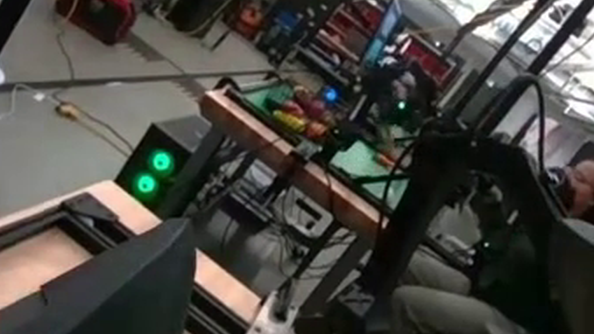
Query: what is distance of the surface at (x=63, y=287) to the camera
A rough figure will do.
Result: 8 cm
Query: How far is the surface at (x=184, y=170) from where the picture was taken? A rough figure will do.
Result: 215 cm
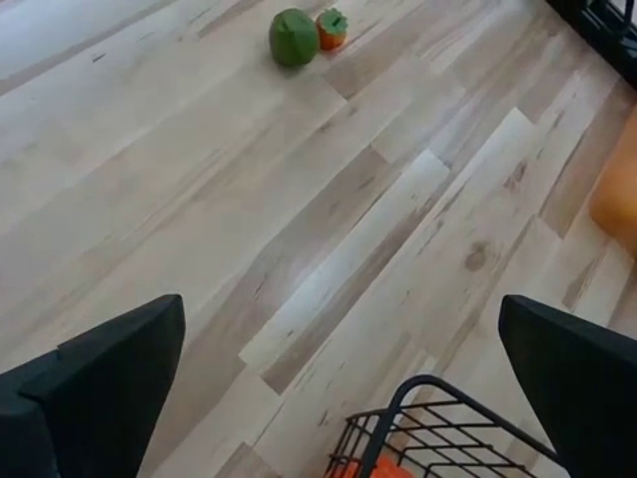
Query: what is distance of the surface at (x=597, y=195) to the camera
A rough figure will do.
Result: 50 cm
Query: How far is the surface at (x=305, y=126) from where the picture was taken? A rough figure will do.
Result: 40 cm
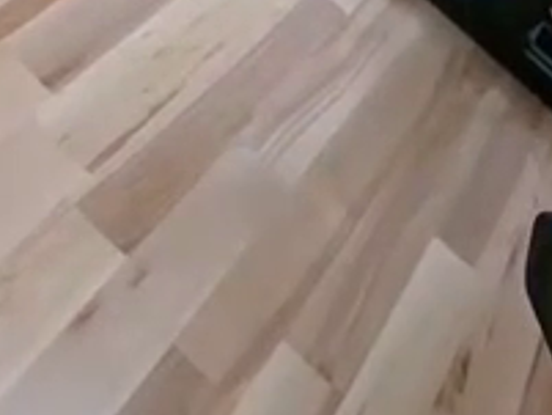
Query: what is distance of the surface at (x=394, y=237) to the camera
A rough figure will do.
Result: 57 cm
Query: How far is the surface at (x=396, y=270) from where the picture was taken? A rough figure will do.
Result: 56 cm
